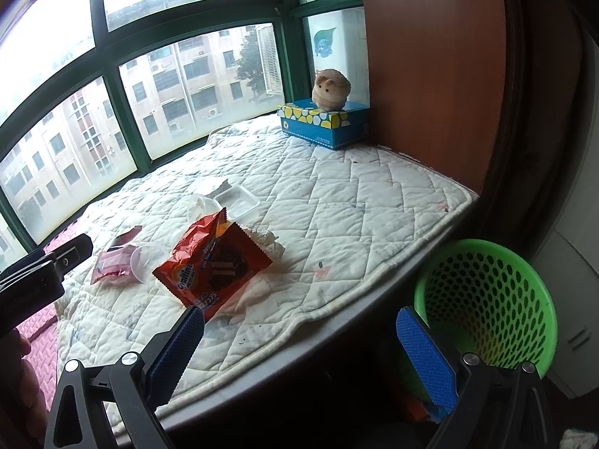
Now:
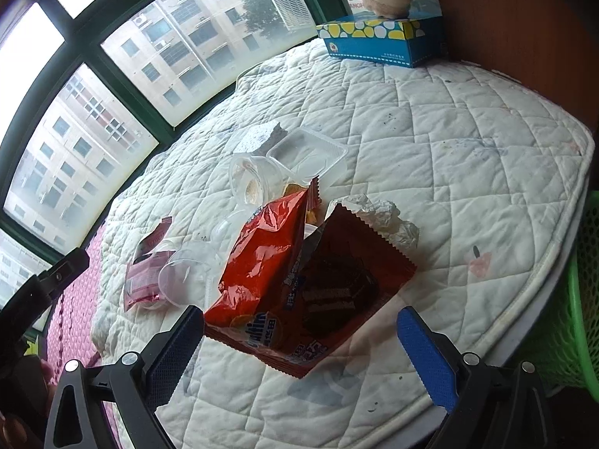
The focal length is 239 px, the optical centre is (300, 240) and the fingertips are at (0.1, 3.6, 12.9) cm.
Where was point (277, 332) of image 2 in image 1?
[195, 280]
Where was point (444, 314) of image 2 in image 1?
[291, 295]
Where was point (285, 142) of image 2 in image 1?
[227, 193]
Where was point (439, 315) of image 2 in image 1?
[288, 295]
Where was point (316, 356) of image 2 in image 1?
[213, 303]
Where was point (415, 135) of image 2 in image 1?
[310, 199]
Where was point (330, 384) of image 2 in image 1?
[220, 328]
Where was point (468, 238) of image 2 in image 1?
[317, 257]
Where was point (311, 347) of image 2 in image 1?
[211, 296]
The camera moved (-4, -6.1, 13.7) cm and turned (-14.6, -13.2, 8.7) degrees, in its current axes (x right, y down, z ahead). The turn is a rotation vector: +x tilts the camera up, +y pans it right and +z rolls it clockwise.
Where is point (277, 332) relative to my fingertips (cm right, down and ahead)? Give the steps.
Match in image 1: (195, 280)
Lens distortion: small
With the camera's turn undone = (195, 280) rotated by (14.6, 13.2, -8.7) degrees = (259, 228)
Disparity in y = 228 - 332 = -104 px
Pixels from centre = 228 - 240 = -12 px
Depth = (focal length * move down - pixels from centre * move ahead) / disparity = (239 * (-6.1) - (-12) * 13.7) / (-104) = (-1457.9 - (-164.4)) / (-104) = -1293.5 / (-104) = 12.4 cm
Right of the camera ≈ -1.3 cm
Down from the camera ≈ 5.1 cm
From the fingertips = (right, down, depth) - fingertips = (-1.3, 5.1, 12.4) - (0.1, 3.6, 12.9) = (-1.4, 1.5, -0.5) cm
Between the fingers? maybe
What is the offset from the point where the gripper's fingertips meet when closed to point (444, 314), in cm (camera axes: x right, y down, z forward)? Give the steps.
Match in image 1: (291, 295)
Lens distortion: too large to triangulate
Estimated depth ≈ 13.5 cm
Right of the camera ≈ 9.7 cm
Down from the camera ≈ 5.0 cm
From the fingertips = (right, down, depth) - fingertips = (9.7, 5.0, 13.5) - (0.1, 3.6, 12.9) = (9.6, 1.4, 0.6) cm
Between the fingers? no
